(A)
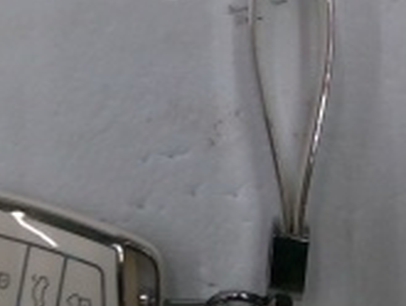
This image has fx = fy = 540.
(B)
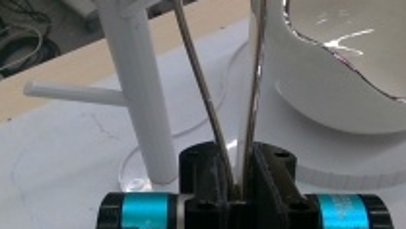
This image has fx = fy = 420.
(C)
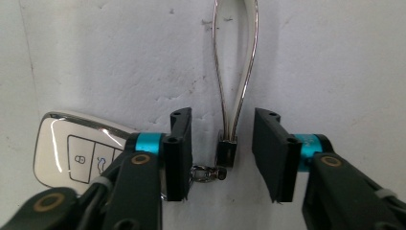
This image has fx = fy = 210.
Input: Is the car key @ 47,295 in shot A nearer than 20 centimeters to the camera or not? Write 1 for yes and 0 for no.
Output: 1
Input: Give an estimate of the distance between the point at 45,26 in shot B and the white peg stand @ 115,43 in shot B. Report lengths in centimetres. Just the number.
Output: 153.8
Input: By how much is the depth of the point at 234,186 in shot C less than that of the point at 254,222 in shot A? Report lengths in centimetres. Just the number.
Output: 2.7
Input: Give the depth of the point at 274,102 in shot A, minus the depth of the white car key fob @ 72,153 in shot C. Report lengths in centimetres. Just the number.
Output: 4.1
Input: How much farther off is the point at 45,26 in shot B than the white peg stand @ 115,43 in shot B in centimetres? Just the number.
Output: 140.6
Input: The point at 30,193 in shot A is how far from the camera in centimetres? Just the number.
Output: 15.1
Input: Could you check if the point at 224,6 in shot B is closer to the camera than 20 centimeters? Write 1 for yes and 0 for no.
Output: 0
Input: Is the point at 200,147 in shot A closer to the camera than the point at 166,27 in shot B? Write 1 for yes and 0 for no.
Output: 1
